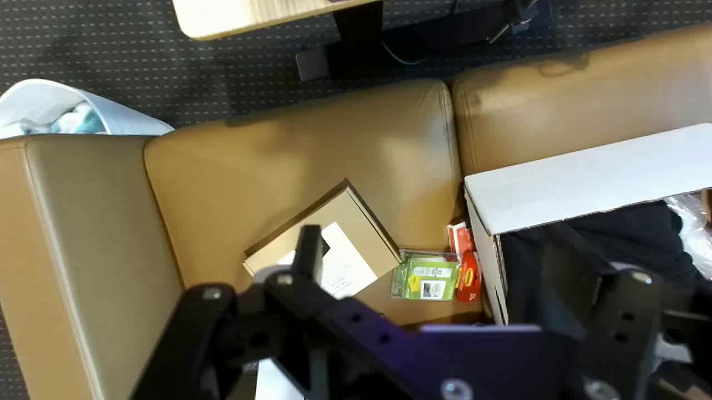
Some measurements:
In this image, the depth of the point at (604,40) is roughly 102.8 cm.
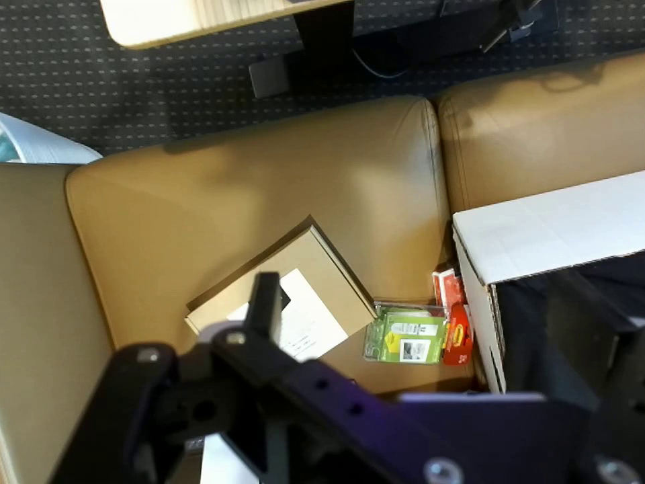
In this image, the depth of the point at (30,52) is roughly 102.3 cm.
